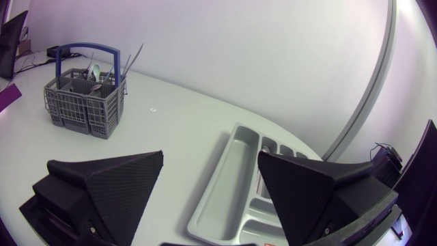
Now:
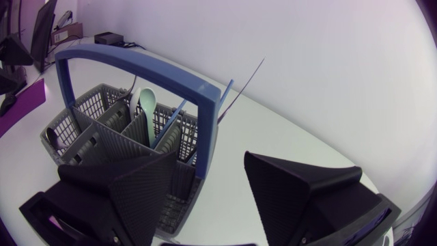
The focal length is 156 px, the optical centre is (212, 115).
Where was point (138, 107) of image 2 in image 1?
[91, 76]
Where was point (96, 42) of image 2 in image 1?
[48, 54]
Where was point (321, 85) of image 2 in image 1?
[205, 59]
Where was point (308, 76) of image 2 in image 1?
[194, 56]
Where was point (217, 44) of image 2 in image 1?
[135, 46]
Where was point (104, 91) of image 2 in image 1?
[73, 71]
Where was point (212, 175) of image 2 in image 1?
[129, 112]
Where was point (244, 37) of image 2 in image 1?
[151, 38]
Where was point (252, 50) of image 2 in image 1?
[157, 46]
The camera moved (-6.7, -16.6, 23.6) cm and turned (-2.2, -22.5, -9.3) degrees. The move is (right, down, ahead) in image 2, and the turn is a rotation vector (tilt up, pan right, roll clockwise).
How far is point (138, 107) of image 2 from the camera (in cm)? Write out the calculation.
In image 1: (91, 76)
Lens distortion: too large to triangulate
Depth by eye ≈ 20.6 cm
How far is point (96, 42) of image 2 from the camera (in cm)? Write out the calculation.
In image 1: (48, 54)
Lens distortion: too large to triangulate
Depth by eye ≈ 69.8 cm
